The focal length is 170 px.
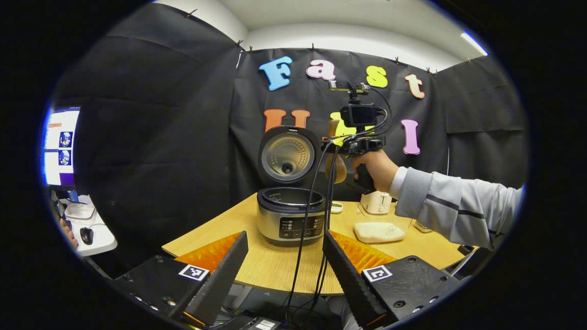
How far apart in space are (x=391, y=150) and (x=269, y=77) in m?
1.03

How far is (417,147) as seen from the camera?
2.901ft

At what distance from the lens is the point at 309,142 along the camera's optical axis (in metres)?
0.58

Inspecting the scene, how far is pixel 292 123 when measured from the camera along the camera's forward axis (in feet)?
3.29

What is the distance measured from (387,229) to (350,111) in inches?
17.60

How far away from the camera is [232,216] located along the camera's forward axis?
57.0 centimetres

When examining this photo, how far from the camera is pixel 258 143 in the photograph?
3.320ft

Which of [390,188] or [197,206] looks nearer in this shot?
[390,188]

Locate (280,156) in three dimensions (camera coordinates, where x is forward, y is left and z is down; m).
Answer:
(0.612, 0.051, -0.035)

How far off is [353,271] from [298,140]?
21.20 inches

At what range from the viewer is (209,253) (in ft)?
0.31

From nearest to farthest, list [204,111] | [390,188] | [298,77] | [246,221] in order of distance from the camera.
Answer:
[390,188]
[246,221]
[204,111]
[298,77]

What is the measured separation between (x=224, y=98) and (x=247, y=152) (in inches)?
17.78

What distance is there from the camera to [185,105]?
2.170 feet

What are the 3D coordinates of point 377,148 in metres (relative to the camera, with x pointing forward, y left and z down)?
(0.300, -0.174, -0.038)

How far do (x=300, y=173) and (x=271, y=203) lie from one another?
0.797ft

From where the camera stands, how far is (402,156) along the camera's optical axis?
919mm

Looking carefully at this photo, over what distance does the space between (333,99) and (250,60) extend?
767 mm

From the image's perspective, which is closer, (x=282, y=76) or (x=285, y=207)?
(x=285, y=207)

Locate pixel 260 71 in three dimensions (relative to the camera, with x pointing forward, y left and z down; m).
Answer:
(1.016, 0.246, -0.799)

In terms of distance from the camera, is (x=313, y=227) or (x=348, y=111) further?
(x=313, y=227)

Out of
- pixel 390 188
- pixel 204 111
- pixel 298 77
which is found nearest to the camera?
pixel 390 188

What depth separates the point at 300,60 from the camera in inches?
38.96
